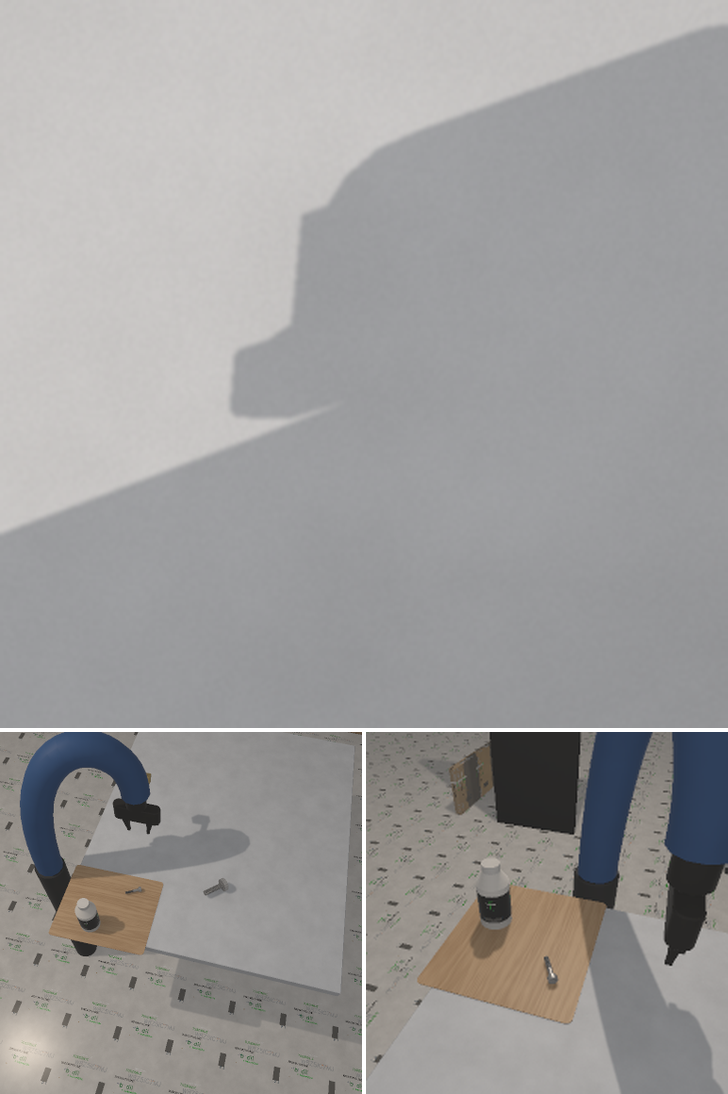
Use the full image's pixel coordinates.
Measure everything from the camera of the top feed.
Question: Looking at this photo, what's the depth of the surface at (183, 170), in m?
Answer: 0.195 m.

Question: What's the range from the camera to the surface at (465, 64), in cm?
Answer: 19.8 cm.

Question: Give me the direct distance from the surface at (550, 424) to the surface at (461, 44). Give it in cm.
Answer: 5.5 cm.

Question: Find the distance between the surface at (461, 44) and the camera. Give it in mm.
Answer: 197 mm.

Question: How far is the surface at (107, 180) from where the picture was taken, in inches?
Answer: 7.6 in.

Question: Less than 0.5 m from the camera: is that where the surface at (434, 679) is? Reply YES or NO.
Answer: YES.

